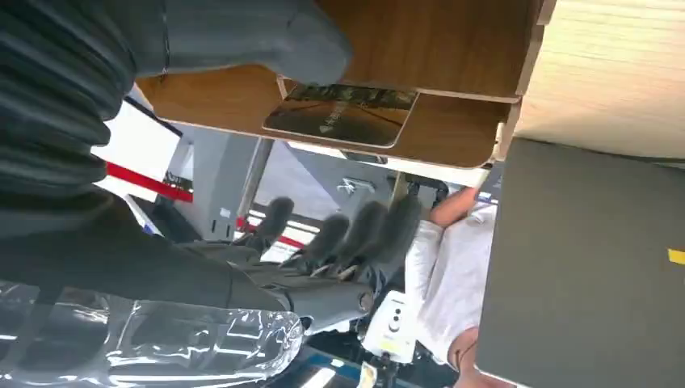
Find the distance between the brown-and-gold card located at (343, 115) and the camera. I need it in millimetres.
135
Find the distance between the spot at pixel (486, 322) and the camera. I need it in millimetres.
288
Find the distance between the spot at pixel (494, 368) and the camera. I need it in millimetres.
266
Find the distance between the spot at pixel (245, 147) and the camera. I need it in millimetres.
1484
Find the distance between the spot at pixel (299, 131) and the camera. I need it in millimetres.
133
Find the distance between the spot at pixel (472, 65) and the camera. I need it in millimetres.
136
